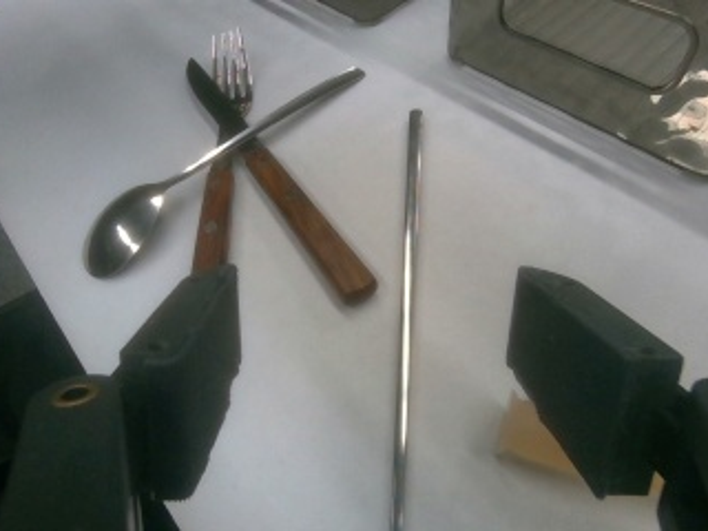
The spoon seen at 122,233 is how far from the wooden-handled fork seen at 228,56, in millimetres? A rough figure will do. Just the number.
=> 133
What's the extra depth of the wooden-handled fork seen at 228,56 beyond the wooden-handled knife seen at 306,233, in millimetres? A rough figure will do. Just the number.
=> 78
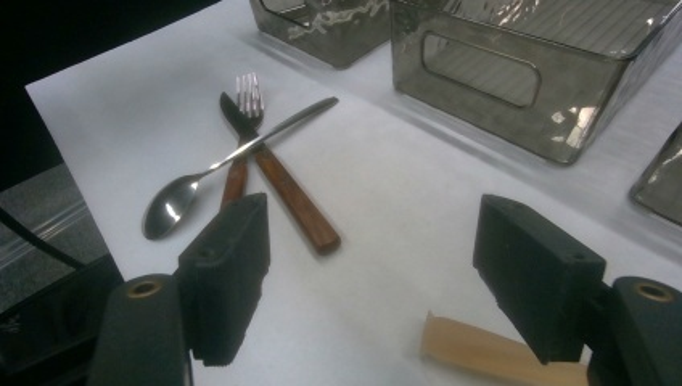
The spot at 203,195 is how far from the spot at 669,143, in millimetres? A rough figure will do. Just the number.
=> 274
